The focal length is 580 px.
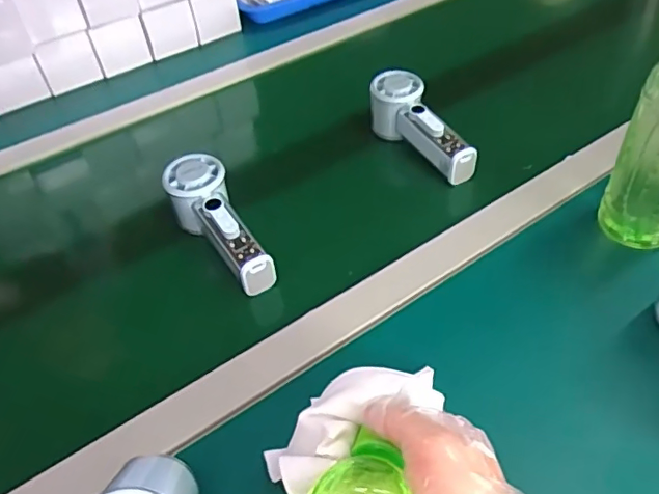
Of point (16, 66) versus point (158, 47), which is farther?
point (158, 47)

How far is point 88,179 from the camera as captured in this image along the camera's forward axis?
0.818 metres

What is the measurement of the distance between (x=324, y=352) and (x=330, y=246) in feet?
0.496

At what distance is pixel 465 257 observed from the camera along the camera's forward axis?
0.510 m

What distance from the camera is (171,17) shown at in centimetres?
79.5

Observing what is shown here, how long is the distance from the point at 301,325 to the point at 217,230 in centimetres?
11.5

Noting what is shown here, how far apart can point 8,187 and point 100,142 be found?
0.433 feet

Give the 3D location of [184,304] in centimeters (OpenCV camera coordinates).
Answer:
(-24.8, 9.9, 99.8)

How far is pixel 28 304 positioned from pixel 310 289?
469 millimetres

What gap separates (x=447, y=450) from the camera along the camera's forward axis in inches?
11.31

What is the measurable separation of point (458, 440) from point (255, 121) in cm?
76.5

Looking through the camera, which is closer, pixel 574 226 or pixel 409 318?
pixel 409 318

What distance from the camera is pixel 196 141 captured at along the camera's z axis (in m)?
0.907

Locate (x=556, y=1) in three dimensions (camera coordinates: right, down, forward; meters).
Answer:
(0.467, -0.504, 1.179)

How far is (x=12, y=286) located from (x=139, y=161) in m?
0.242

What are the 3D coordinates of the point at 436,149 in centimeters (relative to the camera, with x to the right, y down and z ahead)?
(10.8, -9.7, 57.9)

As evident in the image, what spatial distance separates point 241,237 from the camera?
0.500 meters

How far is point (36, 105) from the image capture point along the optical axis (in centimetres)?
75.5

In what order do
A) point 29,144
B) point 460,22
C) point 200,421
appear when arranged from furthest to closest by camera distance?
1. point 460,22
2. point 29,144
3. point 200,421

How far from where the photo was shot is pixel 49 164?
0.747 metres

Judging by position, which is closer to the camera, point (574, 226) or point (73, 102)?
point (574, 226)

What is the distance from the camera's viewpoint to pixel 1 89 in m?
0.718

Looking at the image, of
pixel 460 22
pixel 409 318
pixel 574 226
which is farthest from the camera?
pixel 460 22
